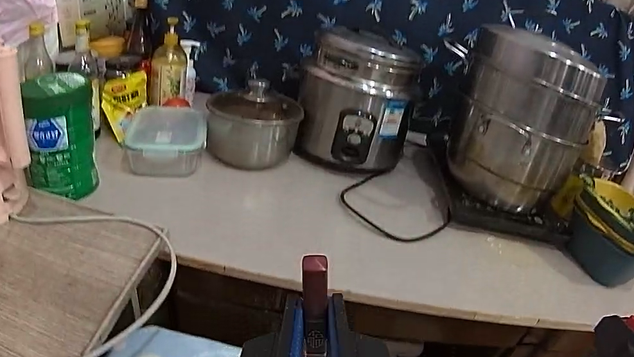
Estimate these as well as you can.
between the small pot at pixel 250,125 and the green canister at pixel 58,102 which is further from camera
the small pot
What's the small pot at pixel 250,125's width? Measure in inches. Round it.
7 inches
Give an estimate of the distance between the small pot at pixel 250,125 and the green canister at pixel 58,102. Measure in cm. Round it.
34 centimeters
